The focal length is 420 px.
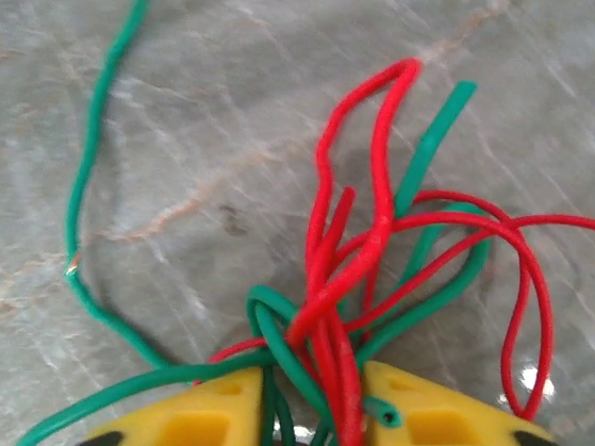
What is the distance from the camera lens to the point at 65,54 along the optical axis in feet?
0.34

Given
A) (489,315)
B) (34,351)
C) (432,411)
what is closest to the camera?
(432,411)

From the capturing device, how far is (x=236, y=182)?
0.10 meters

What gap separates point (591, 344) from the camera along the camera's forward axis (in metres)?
0.09

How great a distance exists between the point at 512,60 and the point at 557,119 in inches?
0.62

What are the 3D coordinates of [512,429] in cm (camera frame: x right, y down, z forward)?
(3.3, 3.2, 6.2)

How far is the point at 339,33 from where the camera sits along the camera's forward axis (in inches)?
3.62

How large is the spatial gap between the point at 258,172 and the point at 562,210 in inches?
2.66

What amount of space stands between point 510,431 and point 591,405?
4.3cm

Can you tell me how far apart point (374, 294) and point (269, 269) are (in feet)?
0.08

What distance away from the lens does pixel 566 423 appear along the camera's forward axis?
89 mm

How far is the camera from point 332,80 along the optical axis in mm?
93

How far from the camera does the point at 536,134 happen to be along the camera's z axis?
86 millimetres

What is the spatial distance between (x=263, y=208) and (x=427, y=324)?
0.152 feet

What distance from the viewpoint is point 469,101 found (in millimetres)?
88

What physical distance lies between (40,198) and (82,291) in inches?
1.02

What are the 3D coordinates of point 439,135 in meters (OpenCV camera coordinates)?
(0.030, -0.019, 0.088)

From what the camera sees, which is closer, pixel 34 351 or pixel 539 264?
pixel 539 264

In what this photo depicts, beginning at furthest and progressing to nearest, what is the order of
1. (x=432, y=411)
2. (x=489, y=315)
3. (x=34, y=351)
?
(x=34, y=351)
(x=489, y=315)
(x=432, y=411)

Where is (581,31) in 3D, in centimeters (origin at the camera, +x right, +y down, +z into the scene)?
(5.9, -4.0, 8.3)

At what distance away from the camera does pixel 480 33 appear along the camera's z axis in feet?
0.28

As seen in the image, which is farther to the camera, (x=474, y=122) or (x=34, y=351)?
(x=34, y=351)
